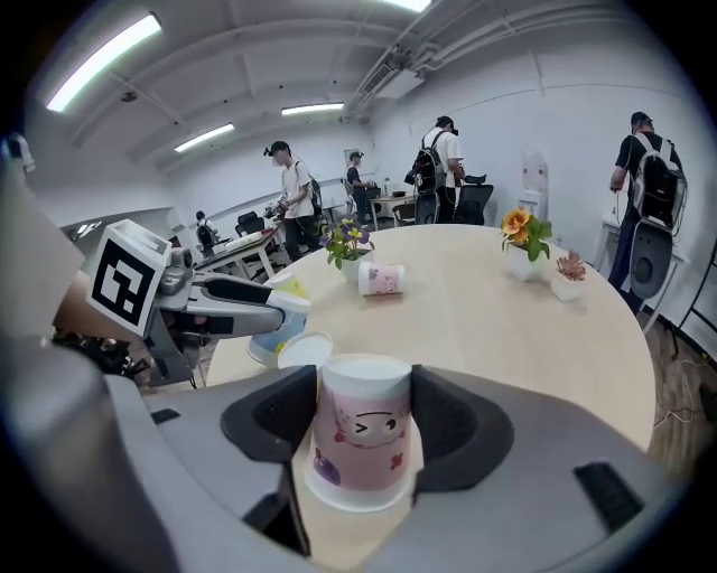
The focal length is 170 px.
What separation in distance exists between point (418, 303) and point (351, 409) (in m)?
0.248

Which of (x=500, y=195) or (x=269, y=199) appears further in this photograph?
(x=269, y=199)

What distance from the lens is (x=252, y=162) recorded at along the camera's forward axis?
325.4cm

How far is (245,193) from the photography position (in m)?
3.481

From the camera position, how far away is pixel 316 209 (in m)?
1.917

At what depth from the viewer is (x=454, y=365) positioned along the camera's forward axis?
18.1 centimetres

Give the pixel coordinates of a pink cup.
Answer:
(361, 442)

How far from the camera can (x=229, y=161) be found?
3.011 metres

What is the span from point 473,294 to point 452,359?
5.97 inches

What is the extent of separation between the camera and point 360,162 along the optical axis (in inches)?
123.48

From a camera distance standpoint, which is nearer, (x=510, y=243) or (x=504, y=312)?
(x=504, y=312)

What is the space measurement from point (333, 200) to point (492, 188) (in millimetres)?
3716

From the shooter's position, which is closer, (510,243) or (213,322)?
(213,322)

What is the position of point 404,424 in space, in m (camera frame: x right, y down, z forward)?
(0.024, 0.080, 0.078)

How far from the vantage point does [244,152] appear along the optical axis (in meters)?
3.073

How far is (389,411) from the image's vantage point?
0.074m

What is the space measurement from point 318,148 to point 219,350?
506.5 centimetres

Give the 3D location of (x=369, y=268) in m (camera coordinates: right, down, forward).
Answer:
(0.011, -0.029, 0.308)
